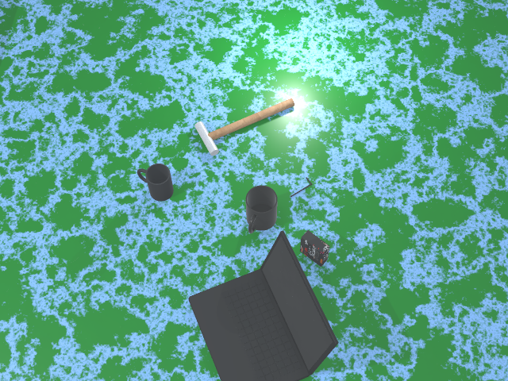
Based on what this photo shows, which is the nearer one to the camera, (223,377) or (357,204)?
(223,377)

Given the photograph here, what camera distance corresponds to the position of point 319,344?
1.856 meters

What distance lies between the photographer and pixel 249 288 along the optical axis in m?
2.048

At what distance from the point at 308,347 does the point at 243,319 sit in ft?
0.637

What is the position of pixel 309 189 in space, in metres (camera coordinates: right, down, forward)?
(0.158, -0.003, 2.205)

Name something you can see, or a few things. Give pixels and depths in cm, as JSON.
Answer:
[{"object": "box", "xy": [314, 248], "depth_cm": 202.5}, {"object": "laptop", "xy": [265, 321], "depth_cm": 200.3}]

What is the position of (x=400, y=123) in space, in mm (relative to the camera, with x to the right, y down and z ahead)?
(434, -199, 2311)

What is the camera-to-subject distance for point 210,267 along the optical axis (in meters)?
2.091

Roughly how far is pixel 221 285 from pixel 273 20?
0.930 metres

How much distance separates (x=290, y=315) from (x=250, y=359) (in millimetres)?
149

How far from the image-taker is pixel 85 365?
6.443ft

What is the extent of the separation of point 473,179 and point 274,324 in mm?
716

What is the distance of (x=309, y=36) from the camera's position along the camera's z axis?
2473 mm

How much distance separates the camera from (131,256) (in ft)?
6.916

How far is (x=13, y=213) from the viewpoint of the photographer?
7.135 ft

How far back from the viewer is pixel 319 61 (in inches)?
95.49

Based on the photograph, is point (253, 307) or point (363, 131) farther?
point (363, 131)

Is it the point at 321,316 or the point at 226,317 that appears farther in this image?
the point at 226,317
